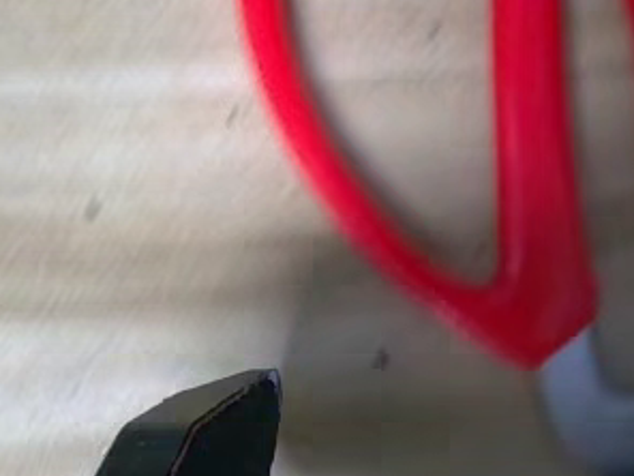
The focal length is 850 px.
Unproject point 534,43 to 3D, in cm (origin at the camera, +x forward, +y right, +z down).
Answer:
(10.0, 2.6, -2.3)

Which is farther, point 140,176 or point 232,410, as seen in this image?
point 140,176

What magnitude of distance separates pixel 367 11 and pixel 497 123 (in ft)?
0.071

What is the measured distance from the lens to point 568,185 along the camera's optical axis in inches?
3.92

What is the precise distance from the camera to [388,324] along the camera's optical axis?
0.107 meters

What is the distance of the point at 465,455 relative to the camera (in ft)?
0.343

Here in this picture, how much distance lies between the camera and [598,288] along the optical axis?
101 mm

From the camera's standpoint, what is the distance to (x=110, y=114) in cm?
11.3

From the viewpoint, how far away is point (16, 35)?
0.375ft

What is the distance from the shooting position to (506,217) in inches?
3.97

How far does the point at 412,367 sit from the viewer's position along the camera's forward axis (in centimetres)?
10.6

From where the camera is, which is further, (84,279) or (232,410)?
(84,279)

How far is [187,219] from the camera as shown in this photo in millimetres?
111

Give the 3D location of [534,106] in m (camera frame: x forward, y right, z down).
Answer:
(0.100, 0.026, -0.016)

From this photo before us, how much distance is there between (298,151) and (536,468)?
50mm

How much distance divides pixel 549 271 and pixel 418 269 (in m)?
0.016

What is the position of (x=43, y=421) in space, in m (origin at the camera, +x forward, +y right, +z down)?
(0.112, -0.034, 0.024)

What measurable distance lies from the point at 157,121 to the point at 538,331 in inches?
2.14
